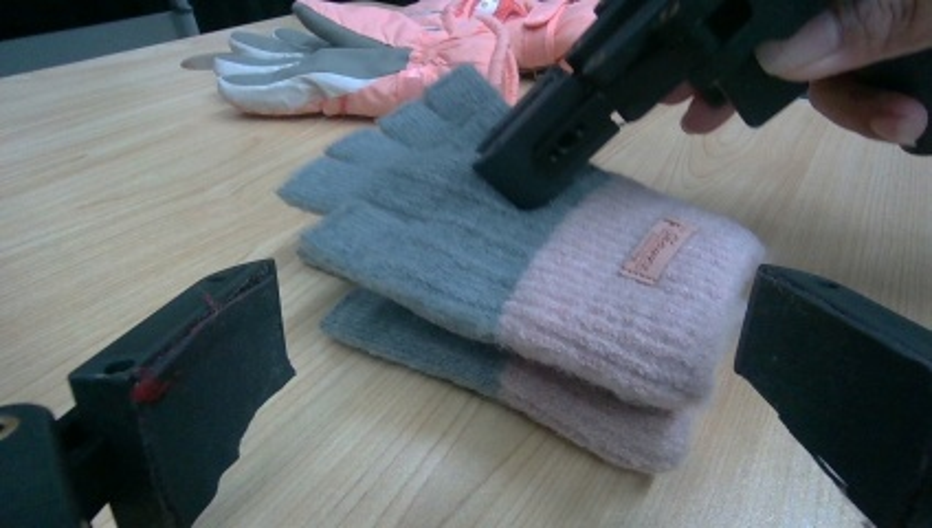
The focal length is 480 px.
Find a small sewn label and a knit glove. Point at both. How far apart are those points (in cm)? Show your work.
Small sewn label: at (669, 236), depth ≈ 13.4 cm
Knit glove: at (636, 436), depth ≈ 12.5 cm
Offset in the image plane ≈ 5.5 cm
Depth offset = 13.4 - 12.5 = 0.9 cm
Total distance = sqrt(offset in the image plane^2 + depth offset^2) = sqrt(5.5^2 + 0.9^2) = 5.6 cm
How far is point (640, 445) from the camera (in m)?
0.12
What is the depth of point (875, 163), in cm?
27.3
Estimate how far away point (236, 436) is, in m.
0.08
